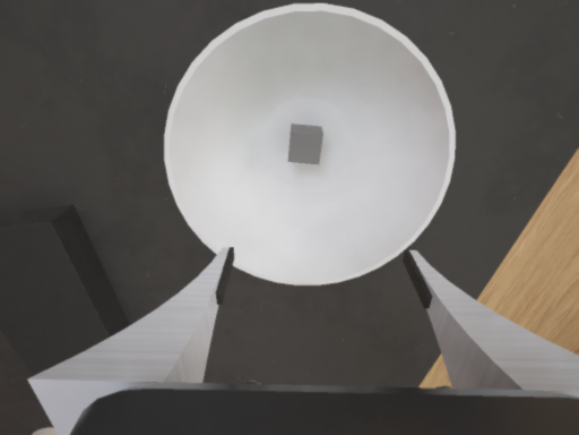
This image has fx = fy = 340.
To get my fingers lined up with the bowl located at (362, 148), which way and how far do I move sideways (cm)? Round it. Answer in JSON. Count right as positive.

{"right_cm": 4}

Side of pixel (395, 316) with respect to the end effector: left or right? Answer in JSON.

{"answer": "right"}

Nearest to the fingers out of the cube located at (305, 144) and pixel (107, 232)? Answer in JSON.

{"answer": "cube located at (305, 144)"}

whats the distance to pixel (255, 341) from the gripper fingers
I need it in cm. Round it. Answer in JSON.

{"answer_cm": 24}

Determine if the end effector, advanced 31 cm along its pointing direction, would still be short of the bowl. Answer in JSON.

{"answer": false}

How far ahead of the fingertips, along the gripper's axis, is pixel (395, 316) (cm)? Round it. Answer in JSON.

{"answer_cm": 13}

